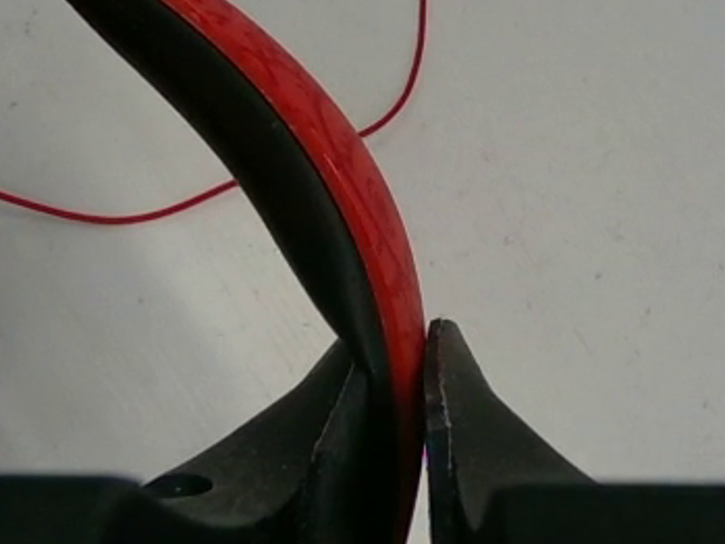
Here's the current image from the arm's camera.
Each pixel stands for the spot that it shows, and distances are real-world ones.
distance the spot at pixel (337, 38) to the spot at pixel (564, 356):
18 centimetres
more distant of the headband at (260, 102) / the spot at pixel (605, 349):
the spot at pixel (605, 349)
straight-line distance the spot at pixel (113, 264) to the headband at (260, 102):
24 centimetres
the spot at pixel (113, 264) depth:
34 centimetres
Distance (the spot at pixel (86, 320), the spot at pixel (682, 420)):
27 centimetres
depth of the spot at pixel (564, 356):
37 centimetres
